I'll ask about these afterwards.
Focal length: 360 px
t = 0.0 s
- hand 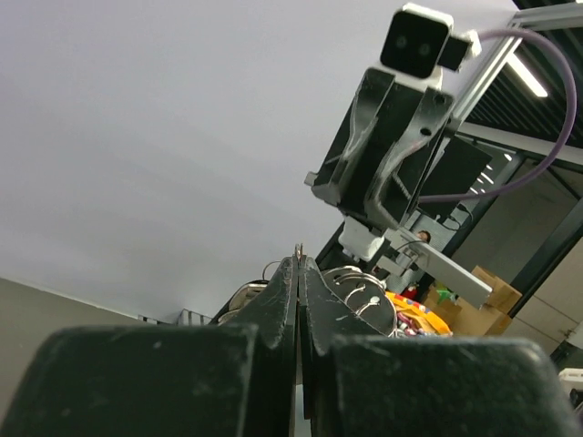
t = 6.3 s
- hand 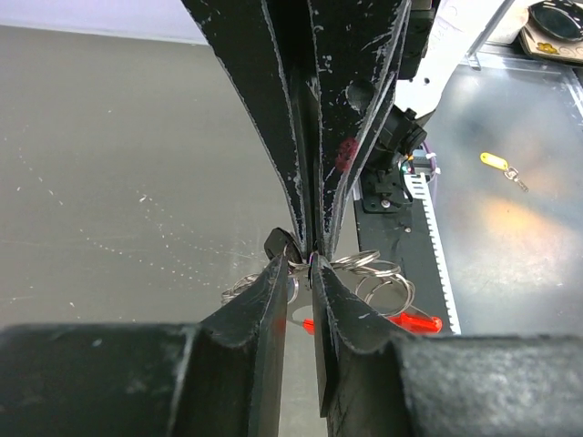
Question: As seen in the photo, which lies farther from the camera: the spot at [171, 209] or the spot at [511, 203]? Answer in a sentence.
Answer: The spot at [511, 203] is further away.

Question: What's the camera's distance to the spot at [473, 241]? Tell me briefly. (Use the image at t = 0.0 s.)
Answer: About 451.4 cm from the camera.

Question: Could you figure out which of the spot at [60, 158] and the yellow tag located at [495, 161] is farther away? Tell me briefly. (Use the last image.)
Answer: the yellow tag located at [495, 161]

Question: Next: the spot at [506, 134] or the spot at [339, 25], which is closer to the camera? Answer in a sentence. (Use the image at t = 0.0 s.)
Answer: The spot at [339, 25] is closer to the camera.

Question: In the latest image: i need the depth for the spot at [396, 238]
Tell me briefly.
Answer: Depth: 53.4 cm.

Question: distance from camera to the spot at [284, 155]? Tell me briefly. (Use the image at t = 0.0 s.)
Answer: Around 72.9 cm.

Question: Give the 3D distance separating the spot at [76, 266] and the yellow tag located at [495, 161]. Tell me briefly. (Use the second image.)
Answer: ~68.0 cm

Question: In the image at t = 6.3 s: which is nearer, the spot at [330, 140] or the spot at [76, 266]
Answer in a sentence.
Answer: The spot at [330, 140] is in front.

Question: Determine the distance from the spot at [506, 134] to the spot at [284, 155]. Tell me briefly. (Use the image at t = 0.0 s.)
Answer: Roughly 466.4 cm.

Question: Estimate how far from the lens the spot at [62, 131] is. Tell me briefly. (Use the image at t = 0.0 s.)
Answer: 59.7 cm or so.

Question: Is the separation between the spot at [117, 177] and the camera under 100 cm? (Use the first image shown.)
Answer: Yes.

